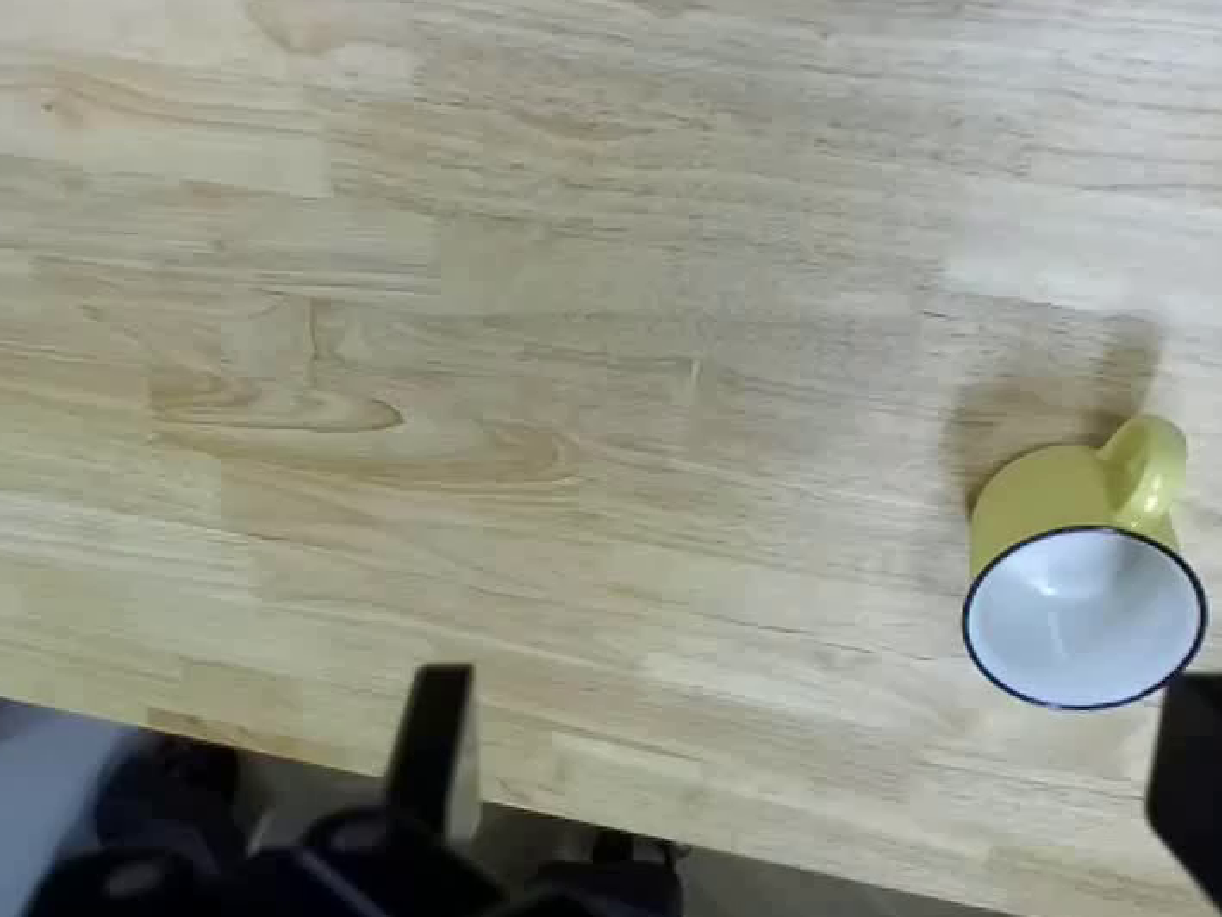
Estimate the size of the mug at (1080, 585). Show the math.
True size ≈ 11.8 cm
Endpoints: (1062, 445), (1097, 708)
Size in pixels = sqrt((1097 - 1062)^2 + (708 - 445)^2) = 265 px
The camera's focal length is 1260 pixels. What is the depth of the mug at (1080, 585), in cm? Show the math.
Depth = focal length * true size / size in pixels = 1260 * 11.8 / 265 = 56.1 cm
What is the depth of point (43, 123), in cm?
61.1
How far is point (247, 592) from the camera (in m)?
0.752
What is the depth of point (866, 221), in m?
0.549
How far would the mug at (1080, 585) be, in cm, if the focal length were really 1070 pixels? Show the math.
Depth = focal length * true size / size in pixels = 1070 * 11.8 / 265 = 47.6 cm
